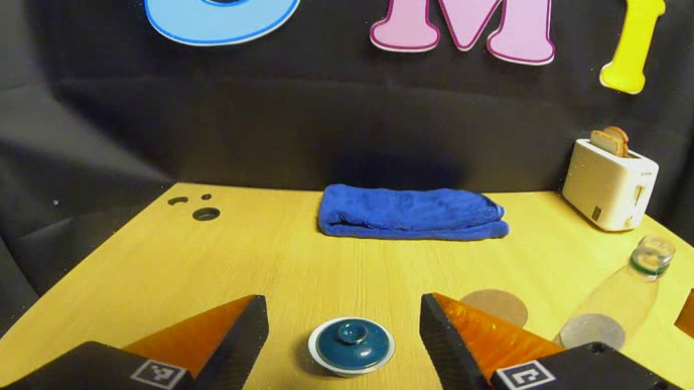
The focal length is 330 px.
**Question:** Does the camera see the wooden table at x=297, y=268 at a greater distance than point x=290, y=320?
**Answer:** Yes.

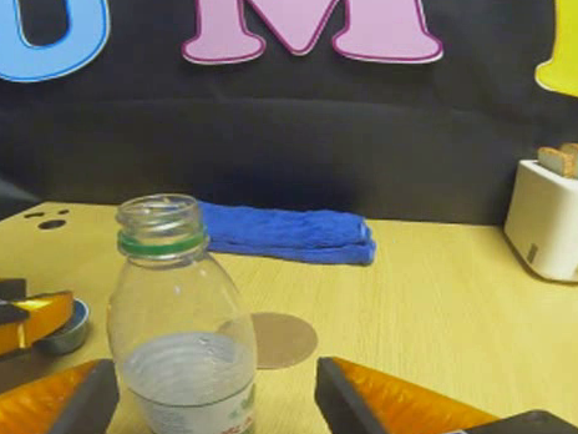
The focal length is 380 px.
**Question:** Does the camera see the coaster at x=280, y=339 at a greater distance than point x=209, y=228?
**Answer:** No.

